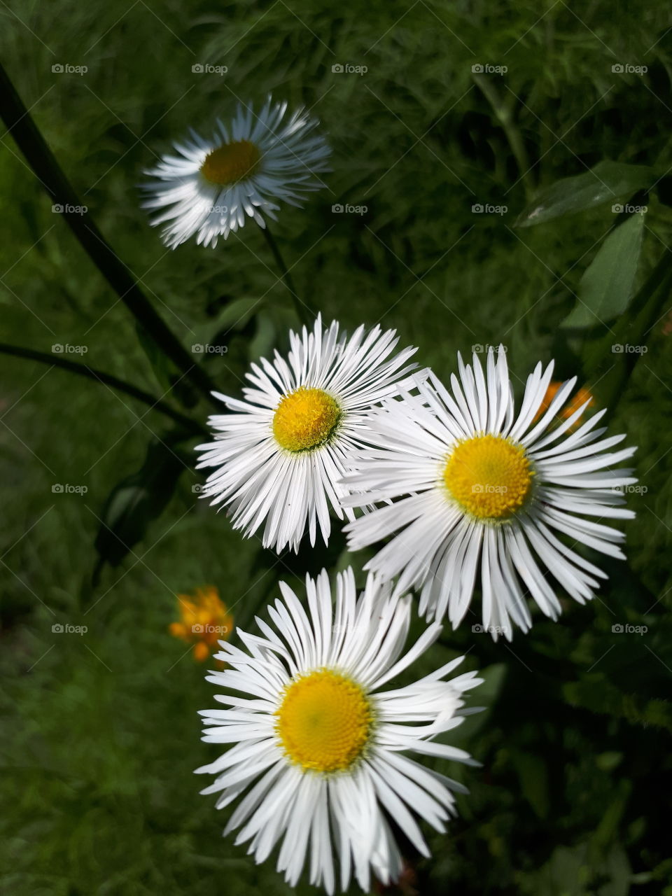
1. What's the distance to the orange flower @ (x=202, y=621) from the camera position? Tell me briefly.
The range from the camera to the orange flower @ (x=202, y=621) is 19.0 cm.
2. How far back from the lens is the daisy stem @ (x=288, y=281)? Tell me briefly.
The daisy stem @ (x=288, y=281) has a depth from the camera of 15.6 cm.
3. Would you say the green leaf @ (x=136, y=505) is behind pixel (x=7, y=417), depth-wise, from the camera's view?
No
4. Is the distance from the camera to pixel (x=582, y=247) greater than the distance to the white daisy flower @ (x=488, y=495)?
Yes
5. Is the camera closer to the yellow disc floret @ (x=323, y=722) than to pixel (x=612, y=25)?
Yes
